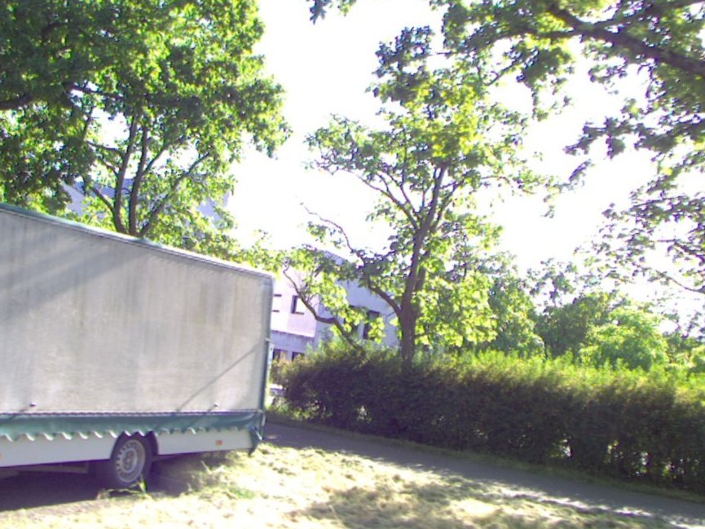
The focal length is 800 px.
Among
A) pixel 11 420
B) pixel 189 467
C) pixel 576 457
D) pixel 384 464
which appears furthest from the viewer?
pixel 576 457

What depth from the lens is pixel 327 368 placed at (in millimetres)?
17782

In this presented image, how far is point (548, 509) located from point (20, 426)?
6.33 m

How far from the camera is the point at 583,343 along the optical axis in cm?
6531

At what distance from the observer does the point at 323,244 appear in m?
19.8

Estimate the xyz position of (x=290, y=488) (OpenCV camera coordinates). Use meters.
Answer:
(-0.65, 2.26, 8.29)

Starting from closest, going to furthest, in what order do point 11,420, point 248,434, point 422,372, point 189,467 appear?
point 11,420, point 189,467, point 248,434, point 422,372

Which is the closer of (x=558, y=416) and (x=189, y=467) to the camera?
(x=189, y=467)

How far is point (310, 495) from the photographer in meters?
7.88

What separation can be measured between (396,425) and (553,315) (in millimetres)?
54688

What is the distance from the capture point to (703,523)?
1136cm

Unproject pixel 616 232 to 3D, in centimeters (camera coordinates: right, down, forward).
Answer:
(497, -54, 1624)

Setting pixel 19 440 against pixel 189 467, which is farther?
pixel 189 467

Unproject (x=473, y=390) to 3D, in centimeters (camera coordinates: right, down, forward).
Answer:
(236, 241, 1621)

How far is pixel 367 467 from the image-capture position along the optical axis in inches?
442

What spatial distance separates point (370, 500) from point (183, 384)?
7.73 ft

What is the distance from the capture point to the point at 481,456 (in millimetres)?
15677

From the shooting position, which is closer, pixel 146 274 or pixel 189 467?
pixel 146 274

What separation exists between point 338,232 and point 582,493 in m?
8.43

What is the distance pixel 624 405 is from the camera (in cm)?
1517

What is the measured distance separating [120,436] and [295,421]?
37.1 ft

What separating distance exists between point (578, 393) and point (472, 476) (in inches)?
137

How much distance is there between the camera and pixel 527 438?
51.8 ft
